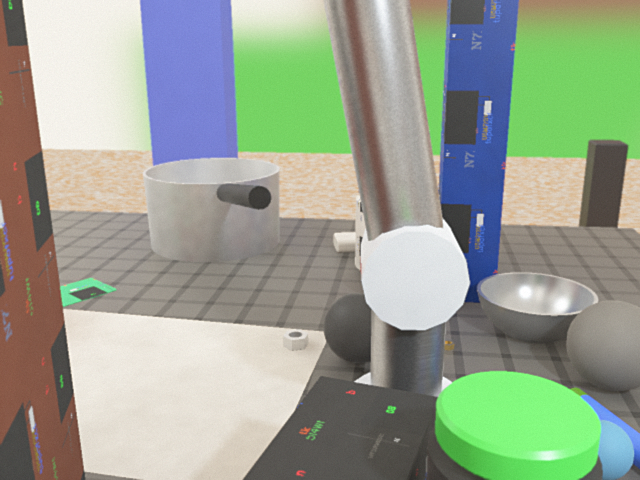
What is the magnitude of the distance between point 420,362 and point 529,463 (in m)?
0.17

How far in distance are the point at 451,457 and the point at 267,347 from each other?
0.33 metres

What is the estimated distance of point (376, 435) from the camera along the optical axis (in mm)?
309

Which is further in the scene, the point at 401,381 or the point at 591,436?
the point at 401,381

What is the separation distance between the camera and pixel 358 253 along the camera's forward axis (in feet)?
2.40

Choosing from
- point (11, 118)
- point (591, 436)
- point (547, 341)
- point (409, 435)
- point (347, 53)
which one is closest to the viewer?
point (591, 436)

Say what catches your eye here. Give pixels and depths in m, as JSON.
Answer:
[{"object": "pot", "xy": [205, 213], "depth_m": 0.760}, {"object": "plug", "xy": [344, 242], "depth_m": 0.802}]

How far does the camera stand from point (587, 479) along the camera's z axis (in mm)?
239

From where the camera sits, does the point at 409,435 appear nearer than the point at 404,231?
Yes

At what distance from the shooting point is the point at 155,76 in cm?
201.3

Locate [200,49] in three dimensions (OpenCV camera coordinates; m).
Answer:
(-0.358, -0.571, 1.970)

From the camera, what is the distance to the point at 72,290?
692 millimetres

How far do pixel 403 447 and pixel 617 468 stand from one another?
0.16 m

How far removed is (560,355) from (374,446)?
0.30 meters

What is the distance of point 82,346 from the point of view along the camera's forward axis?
568 mm

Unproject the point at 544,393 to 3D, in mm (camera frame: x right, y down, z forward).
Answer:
(90, 62, 265)

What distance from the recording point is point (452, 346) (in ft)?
1.83

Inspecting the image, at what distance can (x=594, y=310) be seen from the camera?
48.2 centimetres
